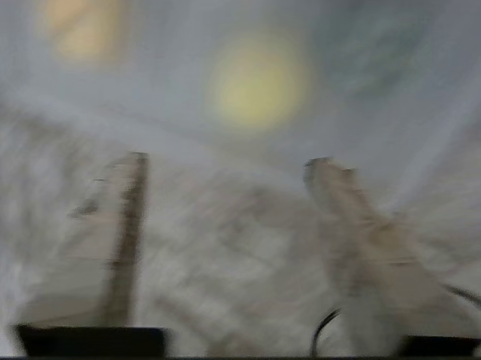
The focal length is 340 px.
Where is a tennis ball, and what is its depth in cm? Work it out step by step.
Pixel: (257, 83)
Edge pixels: (251, 131), (270, 32)
Size in the image = √((270 − 251)² + (131 − 32)²) = 101 px
Real size ≈ 7.6 cm
Distance = focal length × real size ÷ size in the image = 340 × 7.6 ÷ 101 = 25.6 cm
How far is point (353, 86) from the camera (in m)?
0.245
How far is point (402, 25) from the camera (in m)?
0.219
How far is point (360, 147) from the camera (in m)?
0.268
